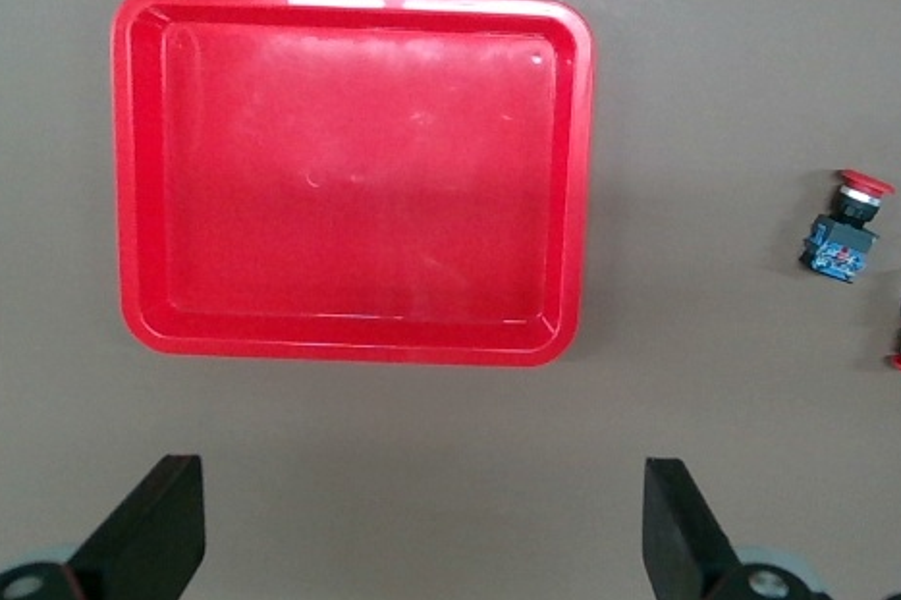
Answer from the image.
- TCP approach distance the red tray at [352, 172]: 0.39 metres
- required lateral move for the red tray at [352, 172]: left
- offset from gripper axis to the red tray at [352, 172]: 0.08 metres left; 0.04 metres up
